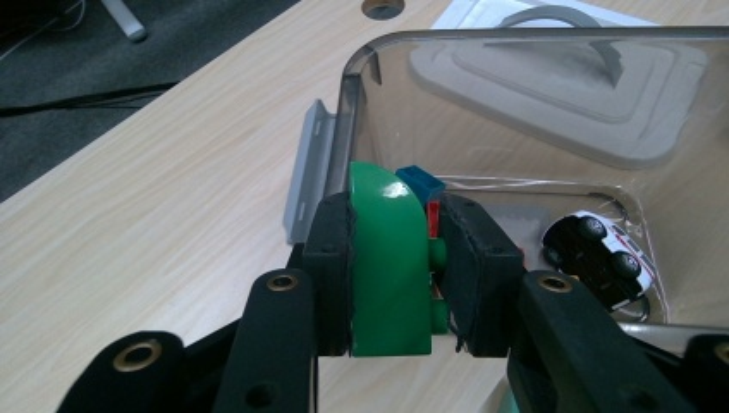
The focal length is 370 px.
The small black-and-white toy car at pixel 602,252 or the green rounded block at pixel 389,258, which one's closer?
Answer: the green rounded block
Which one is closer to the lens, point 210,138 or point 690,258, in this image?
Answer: point 690,258
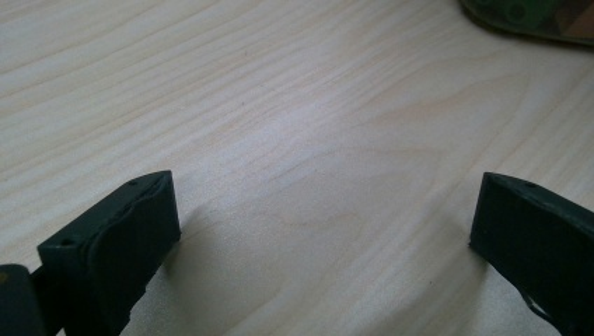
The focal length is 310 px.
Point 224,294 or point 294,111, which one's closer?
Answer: point 224,294
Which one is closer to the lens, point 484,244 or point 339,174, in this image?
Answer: point 484,244
